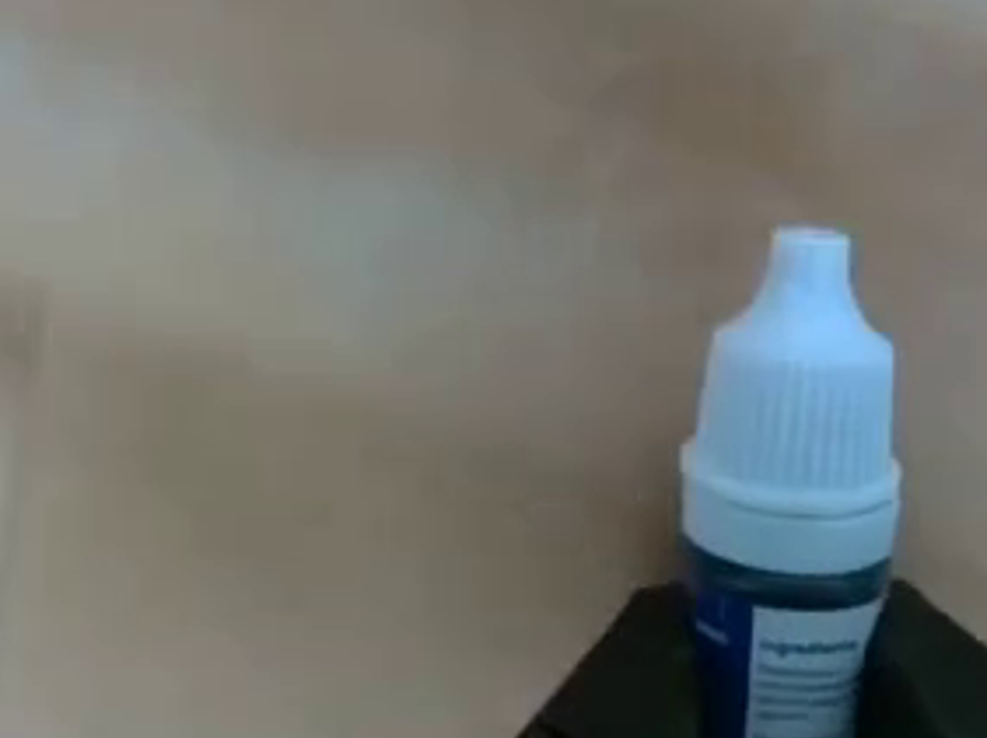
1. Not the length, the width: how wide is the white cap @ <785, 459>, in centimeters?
1.5 cm
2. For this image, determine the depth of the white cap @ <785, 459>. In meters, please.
0.088 m
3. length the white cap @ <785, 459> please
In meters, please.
0.027 m
